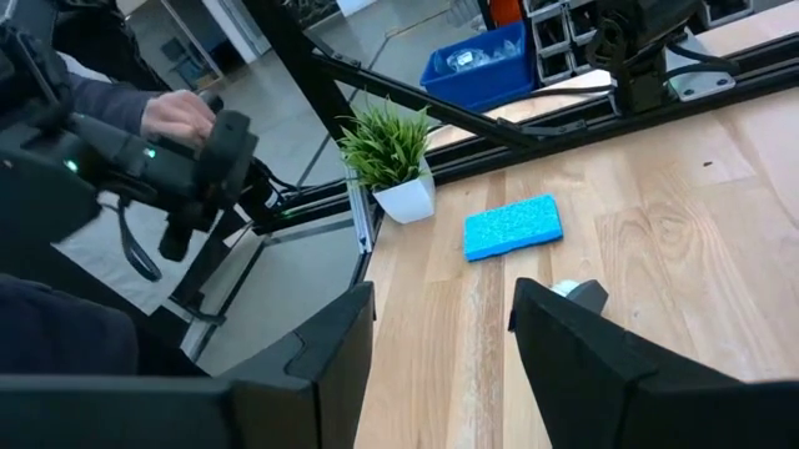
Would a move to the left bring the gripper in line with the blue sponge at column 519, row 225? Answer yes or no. no
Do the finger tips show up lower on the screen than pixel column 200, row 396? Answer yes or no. No.
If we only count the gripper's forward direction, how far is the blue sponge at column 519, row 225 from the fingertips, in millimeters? Close to 313 mm.
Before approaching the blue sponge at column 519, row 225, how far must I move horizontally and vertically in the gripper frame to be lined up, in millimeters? You'd move 117 mm right and 96 mm down.
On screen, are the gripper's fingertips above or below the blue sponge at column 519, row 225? In the camera image, the gripper's fingertips are below the blue sponge at column 519, row 225.
